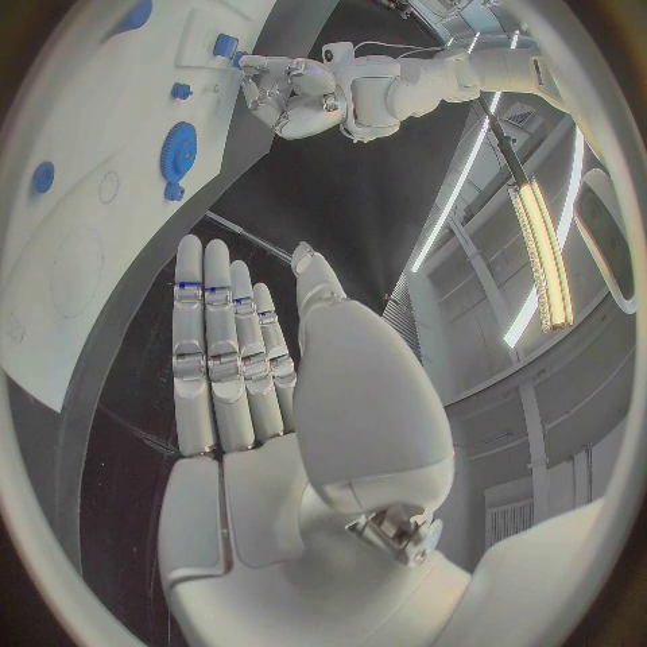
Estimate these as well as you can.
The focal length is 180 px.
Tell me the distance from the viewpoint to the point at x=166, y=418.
0.47 m.

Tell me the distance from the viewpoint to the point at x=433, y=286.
2.39 m.

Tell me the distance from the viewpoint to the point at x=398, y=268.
1.29 m.

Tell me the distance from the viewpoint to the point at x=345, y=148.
0.85 m.

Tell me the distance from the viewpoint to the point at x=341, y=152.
0.86 m.

